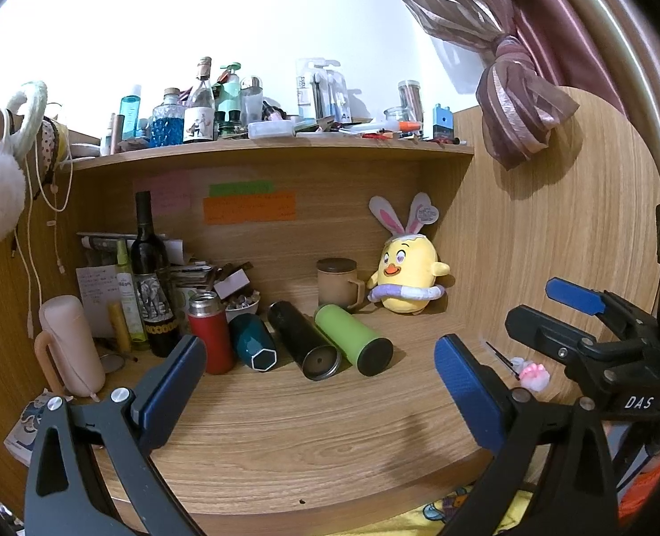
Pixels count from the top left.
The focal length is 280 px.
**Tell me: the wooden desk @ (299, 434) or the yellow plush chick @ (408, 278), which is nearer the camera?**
The wooden desk.

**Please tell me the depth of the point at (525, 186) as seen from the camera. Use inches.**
Approximately 13.7 inches.

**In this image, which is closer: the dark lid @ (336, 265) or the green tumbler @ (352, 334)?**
The green tumbler.

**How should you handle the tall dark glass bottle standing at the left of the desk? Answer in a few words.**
Grip it gently and keep it upright

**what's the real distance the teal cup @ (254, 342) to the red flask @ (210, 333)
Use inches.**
Approximately 2.8 inches.

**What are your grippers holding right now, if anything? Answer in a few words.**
Nothing, they are empty

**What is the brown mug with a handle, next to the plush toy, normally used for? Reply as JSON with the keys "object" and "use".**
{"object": "brown mug", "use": "holding drinks"}

